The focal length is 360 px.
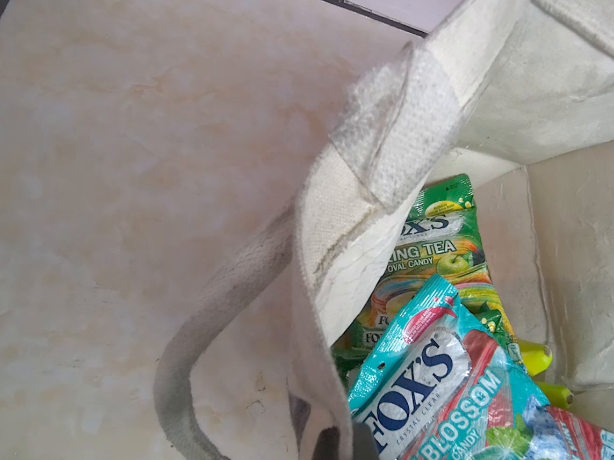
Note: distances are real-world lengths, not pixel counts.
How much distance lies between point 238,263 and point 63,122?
1.111 ft

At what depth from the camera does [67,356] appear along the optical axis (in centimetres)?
28.8

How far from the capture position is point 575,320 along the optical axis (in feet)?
0.799

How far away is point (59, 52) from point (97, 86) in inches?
1.88

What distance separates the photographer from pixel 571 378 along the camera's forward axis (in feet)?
0.815

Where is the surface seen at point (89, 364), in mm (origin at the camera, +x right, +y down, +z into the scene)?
(-163, 96, 289)

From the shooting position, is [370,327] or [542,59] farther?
[370,327]

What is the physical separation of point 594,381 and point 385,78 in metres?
0.270

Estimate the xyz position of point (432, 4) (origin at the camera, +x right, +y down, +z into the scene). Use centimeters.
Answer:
(18.6, -30.8, 52.5)

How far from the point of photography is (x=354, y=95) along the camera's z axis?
9.9cm

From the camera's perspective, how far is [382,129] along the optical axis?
98mm

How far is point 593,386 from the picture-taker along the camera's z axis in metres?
0.237

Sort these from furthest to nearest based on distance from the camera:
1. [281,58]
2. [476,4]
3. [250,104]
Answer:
[281,58] → [250,104] → [476,4]

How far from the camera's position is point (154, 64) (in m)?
0.400

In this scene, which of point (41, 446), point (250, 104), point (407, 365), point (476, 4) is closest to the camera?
point (476, 4)

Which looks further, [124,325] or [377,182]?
[124,325]

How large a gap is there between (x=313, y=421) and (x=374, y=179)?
64 mm

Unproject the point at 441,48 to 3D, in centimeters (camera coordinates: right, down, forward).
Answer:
(3.8, -4.7, 10.0)

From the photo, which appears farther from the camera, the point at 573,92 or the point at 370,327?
the point at 370,327

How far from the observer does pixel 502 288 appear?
0.289m

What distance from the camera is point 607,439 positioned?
18.5cm

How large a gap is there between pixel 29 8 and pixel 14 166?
6.51 inches

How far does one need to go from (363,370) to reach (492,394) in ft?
0.250
